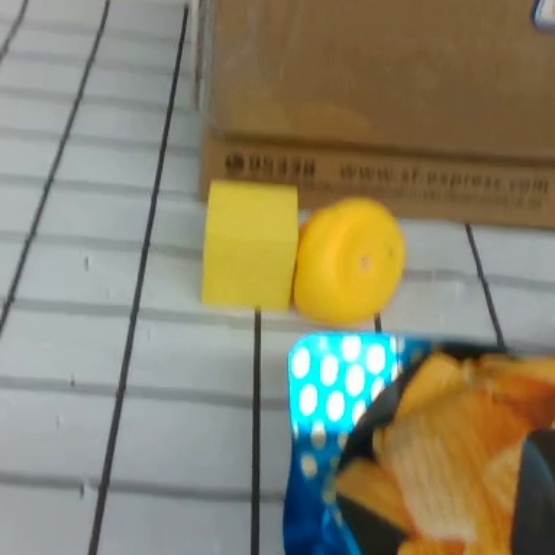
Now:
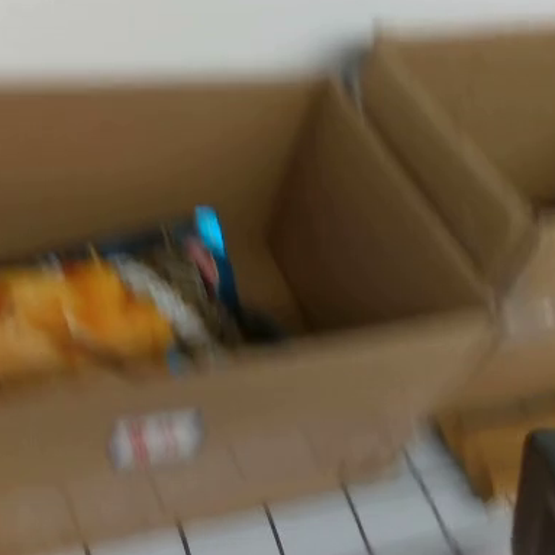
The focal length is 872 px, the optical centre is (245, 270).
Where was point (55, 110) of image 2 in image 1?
out of view
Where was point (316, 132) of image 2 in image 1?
out of view
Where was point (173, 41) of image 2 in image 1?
out of view
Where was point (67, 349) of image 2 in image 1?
hidden
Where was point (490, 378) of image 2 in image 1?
out of view
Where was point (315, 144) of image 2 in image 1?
out of view
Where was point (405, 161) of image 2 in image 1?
out of view
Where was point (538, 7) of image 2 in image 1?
out of view
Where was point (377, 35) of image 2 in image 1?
out of view
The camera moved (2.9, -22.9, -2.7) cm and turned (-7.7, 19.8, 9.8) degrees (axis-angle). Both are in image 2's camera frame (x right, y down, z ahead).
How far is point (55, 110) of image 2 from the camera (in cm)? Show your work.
In image 1: out of view, so can't triangulate
Depth by eye ≈ 47.7 cm
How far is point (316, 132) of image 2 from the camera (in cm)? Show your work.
In image 1: out of view, so can't triangulate
Depth by eye ≈ 53.0 cm
